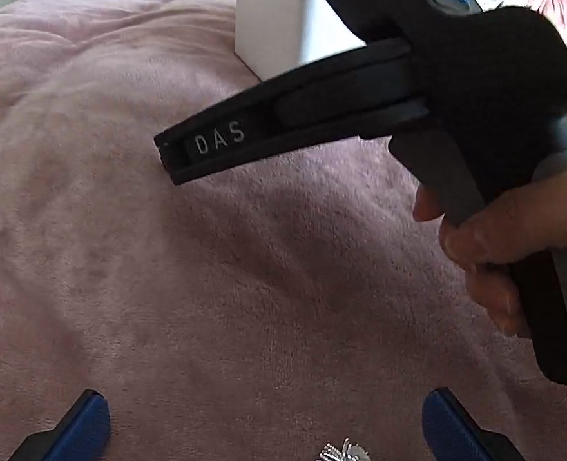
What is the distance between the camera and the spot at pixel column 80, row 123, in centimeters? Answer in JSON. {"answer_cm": 21.6}
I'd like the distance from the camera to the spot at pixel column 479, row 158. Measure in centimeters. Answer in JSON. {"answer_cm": 8.8}
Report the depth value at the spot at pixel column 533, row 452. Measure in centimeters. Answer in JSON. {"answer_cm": 11.8}
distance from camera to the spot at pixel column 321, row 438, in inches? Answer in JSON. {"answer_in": 4.7}
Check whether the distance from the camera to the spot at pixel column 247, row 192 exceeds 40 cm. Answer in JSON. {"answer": false}
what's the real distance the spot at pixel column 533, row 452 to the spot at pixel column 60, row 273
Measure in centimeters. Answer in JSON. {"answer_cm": 21.3}
